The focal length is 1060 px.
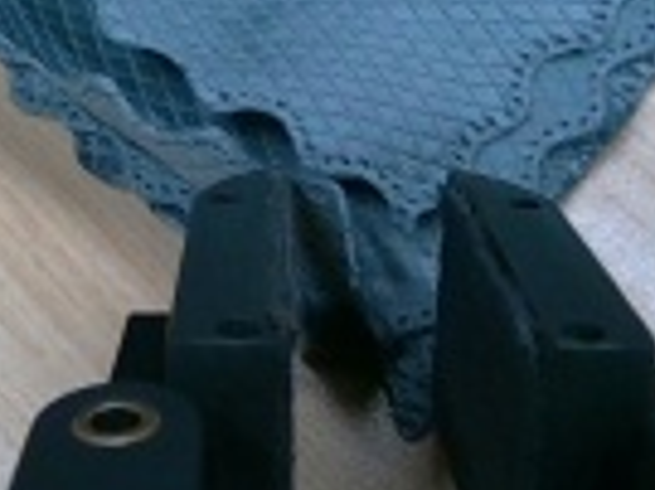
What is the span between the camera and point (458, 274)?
8.8 centimetres

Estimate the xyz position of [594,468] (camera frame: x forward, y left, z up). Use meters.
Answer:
(0.072, -0.018, -0.015)

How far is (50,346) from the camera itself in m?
0.115

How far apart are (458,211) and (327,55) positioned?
36 mm

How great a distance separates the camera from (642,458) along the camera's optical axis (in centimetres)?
7.1

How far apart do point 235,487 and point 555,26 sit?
68 millimetres

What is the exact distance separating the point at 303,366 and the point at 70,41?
1.94 inches

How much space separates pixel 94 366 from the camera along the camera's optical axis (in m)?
0.114

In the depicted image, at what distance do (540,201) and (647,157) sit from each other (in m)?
0.038

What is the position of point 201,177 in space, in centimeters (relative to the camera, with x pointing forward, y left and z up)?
(10.8, 1.3, 0.7)

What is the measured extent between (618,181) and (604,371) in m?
0.051

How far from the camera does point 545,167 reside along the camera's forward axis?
0.109m

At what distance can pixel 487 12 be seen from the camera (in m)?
0.119

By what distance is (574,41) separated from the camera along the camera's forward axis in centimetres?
11.6

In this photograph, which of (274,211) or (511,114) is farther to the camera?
(511,114)

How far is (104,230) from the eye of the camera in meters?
0.119

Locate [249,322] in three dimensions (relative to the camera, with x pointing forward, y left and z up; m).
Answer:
(0.074, 0.005, -0.005)

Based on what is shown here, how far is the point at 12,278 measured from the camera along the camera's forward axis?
0.389 ft

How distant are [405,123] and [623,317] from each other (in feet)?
0.141

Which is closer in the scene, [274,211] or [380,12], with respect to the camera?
[274,211]
